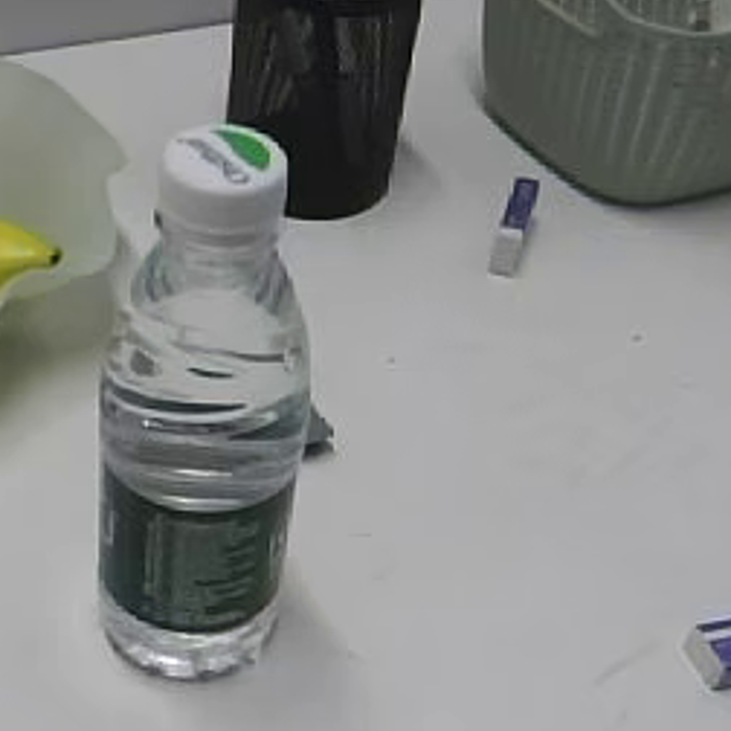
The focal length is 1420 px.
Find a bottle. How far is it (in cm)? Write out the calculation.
Position in the image: (204, 387)
Opposite edges: (100, 401), (308, 401)
Size in pixels = 308 - 100 = 208 px
Real size ~ 5.7 cm
Depth = focal length * real size / size in pixels = 1420 * 5.7 / 208 = 38.9 cm
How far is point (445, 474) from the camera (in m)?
0.528
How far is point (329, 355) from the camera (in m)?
0.571
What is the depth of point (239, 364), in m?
0.368
